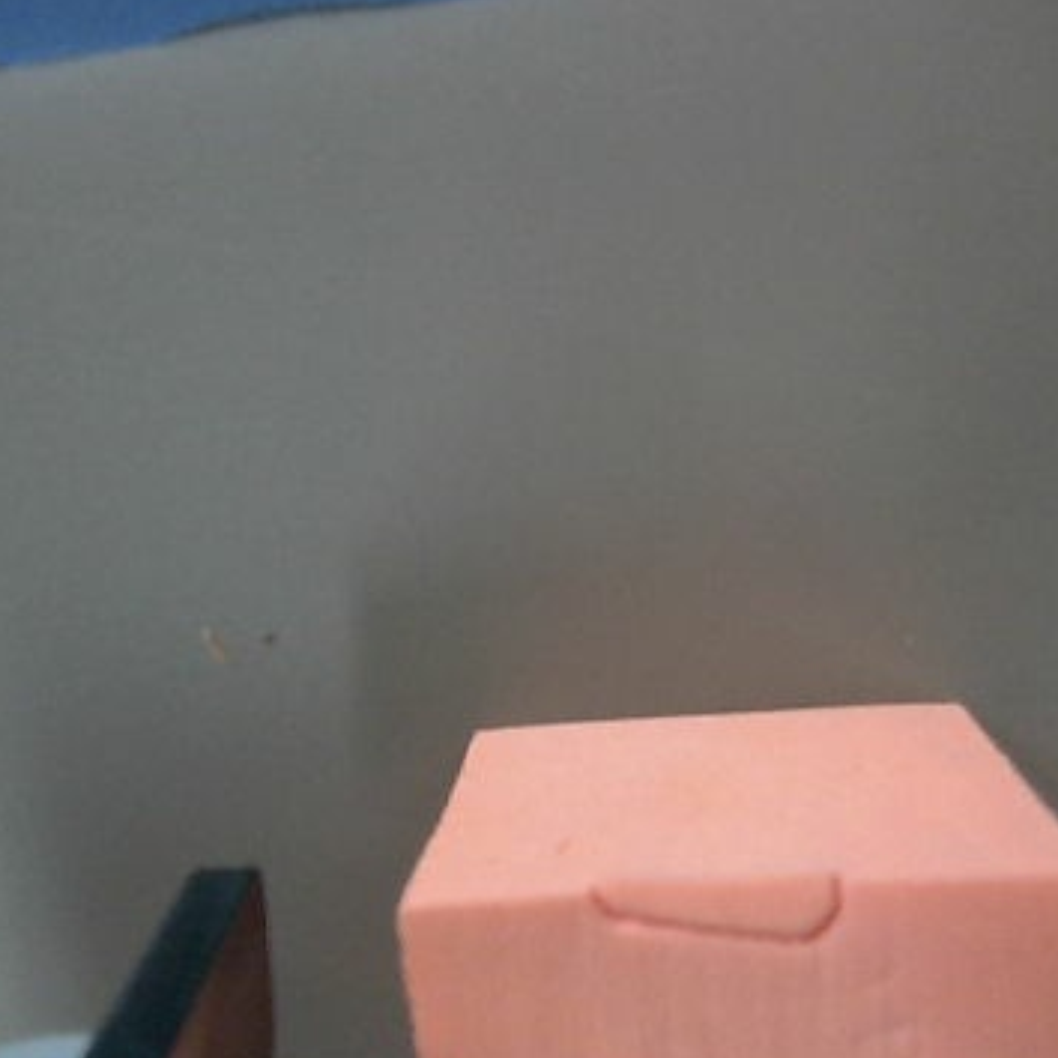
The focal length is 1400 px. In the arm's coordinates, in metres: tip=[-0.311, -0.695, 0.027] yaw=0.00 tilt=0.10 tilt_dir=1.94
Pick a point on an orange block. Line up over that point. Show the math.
Orange block: at (754, 978)
Spot straight below the gripper: (684, 902)
Gap right in the picture: about 0.005 m
Gap up in the picture: about 0.009 m, after correcting for the viewing angle (in raw pixels, the point is below the landing spot)
Picture right, in the arm's axes = (cos(yaw), sin(yaw)) = (cos(0.00), sin(0.00)) = (1.000, 0.000)
Picture up, in the arm's axes = (-sin(yaw), cos(yaw)) = (0.000, 1.000)
Move = gap right * picture right + gap up * picture up = 0.005 * (1.000, 0.000) + 0.009 * (0.000, 1.000) = (0.005, 0.009) m
Target = tip + move = (-0.311, -0.695) + (0.005, 0.009) = (-0.306, -0.686) m
Distance to move = sqrt(0.005^2 + 0.009^2) = 0.010 m
Lined up before the move (within 0.02 m)? 0.010 < 0.02, so yes
